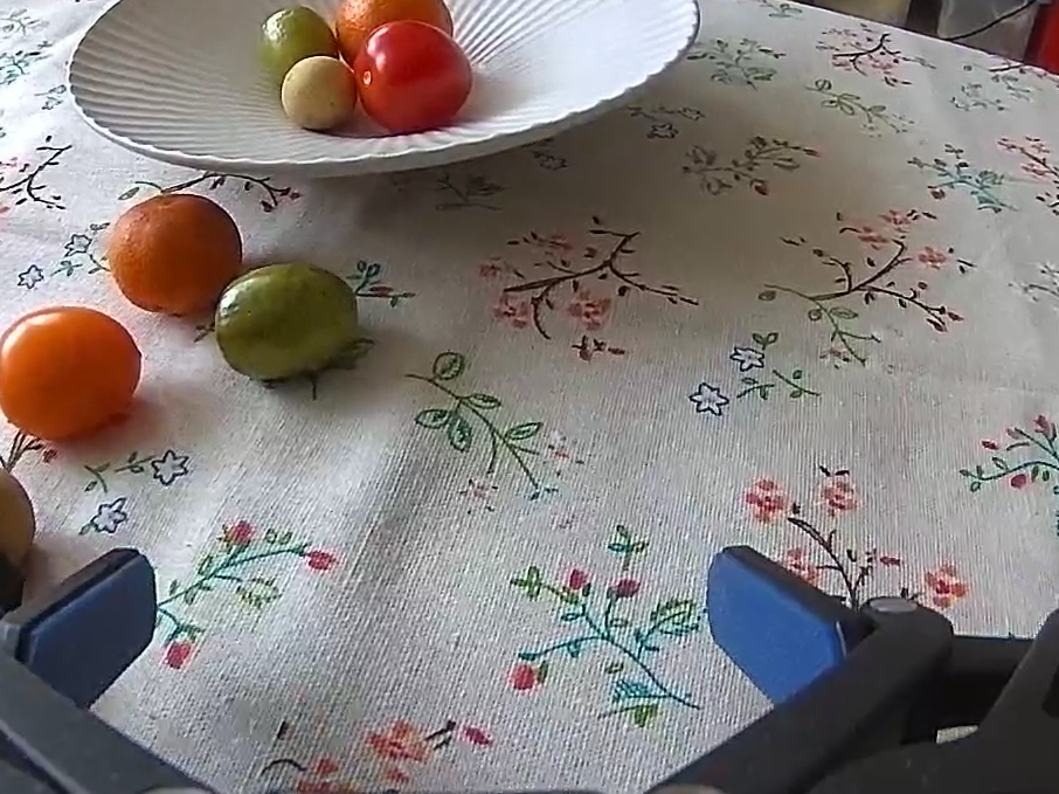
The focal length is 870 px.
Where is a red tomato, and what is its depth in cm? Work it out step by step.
Pixel: (414, 74)
Endpoints: (358, 86), (467, 63)
Size in the image = √((467 − 358)² + (86 − 63)²) = 111 px
Actual size ≈ 3.5 cm
Depth = focal length × actual size ÷ size in the image = 870 × 3.5 ÷ 111 = 27.4 cm
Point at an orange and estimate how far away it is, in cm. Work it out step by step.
Pixel: (174, 248)
Endpoints: (174, 194), (174, 315)
Size in the image = 315 − 194 = 121 px
Actual size ≈ 3.2 cm
Depth = focal length × actual size ÷ size in the image = 870 × 3.2 ÷ 121 = 23.0 cm
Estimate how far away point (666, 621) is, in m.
0.162
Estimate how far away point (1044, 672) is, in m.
0.066
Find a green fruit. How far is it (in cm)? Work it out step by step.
Pixel: (284, 322)
Endpoints: (216, 335), (356, 303)
Size in the image = √((356 − 216)² + (335 − 303)²) = 144 px
Actual size ≈ 3.4 cm
Depth = focal length × actual size ÷ size in the image = 870 × 3.4 ÷ 144 = 20.5 cm
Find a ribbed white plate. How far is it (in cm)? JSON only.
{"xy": [563, 15], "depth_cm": 30.2}
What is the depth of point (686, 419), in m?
0.199
